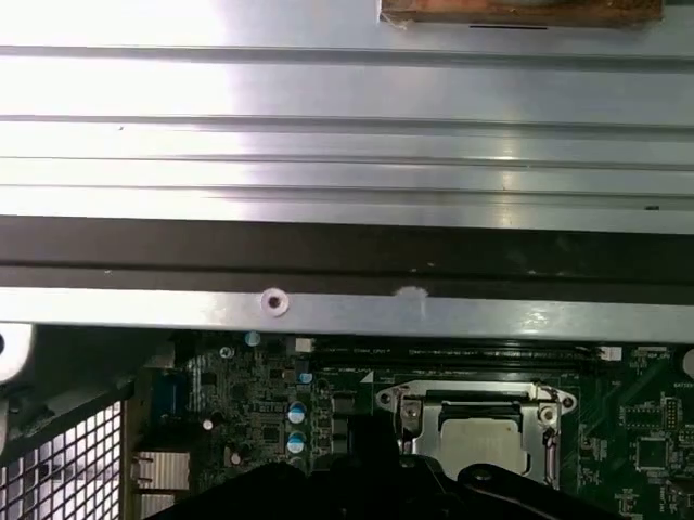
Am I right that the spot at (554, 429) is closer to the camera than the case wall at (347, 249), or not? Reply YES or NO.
NO
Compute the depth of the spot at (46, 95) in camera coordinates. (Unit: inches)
about 9.5 in
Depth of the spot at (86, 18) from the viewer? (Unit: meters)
about 0.239 m
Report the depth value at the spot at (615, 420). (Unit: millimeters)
about 220 mm
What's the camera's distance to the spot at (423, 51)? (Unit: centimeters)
about 24.4 cm
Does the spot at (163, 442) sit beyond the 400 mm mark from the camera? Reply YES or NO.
NO
